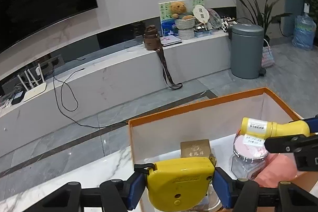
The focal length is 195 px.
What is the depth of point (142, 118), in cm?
34.6
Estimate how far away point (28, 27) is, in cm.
83.8
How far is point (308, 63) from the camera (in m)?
1.595
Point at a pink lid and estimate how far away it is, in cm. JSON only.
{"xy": [249, 149], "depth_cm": 33.2}
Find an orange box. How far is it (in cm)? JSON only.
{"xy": [193, 109], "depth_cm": 36.7}
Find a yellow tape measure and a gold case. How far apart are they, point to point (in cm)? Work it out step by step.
Yellow tape measure: pixel (177, 183), depth ≈ 13.5 cm
Gold case: pixel (195, 148), depth ≈ 36.1 cm
Difference in the image plane ≈ 3.0 cm
Depth difference = 36.1 − 13.5 = 22.6 cm
Straight-line distance = √(difference in the image plane² + depth difference²) = √(3.0² + 22.6²) = 22.8 cm
